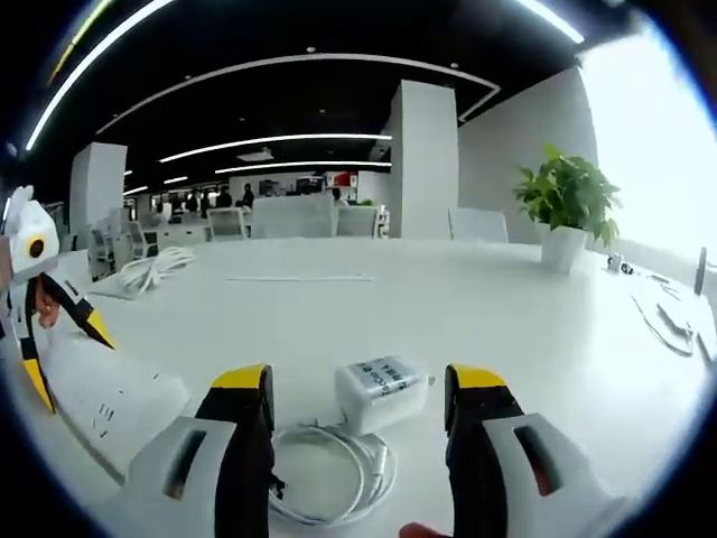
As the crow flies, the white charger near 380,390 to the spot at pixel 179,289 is 40.9 centimeters.
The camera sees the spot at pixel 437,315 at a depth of 28.2 centimeters.
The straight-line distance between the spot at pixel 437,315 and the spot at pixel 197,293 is 37.4 centimeters.
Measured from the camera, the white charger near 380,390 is 11.4 centimeters away.
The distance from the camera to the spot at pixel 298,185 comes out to 455.7 centimeters.
